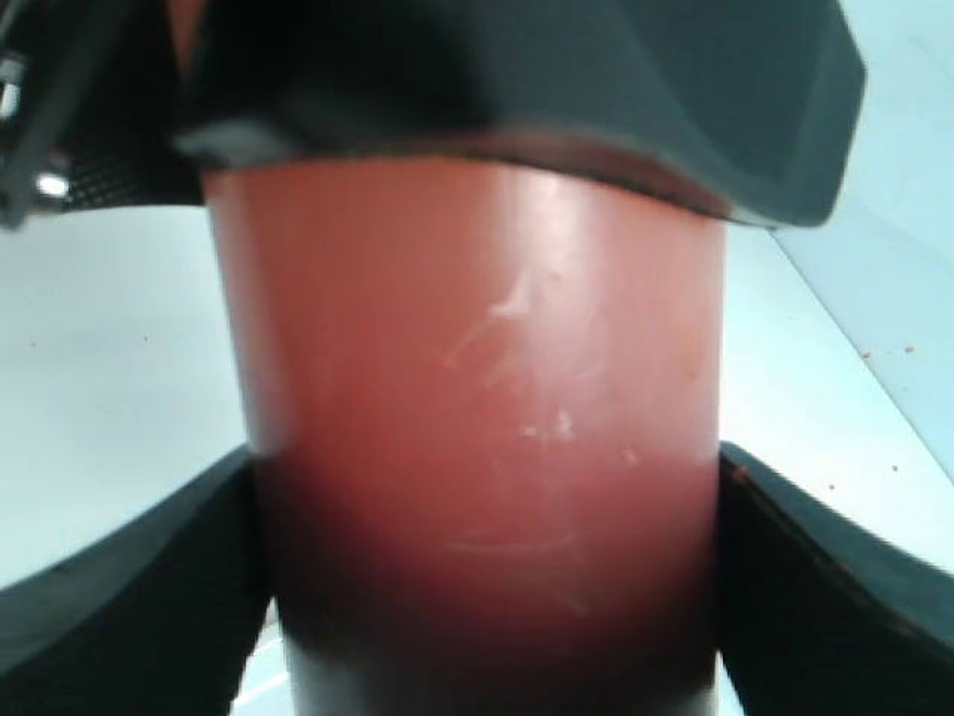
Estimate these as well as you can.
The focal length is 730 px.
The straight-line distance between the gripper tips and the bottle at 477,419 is 5 centimeters.
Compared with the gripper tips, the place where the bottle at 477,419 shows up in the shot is higher.
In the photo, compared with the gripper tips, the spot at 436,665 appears lower.
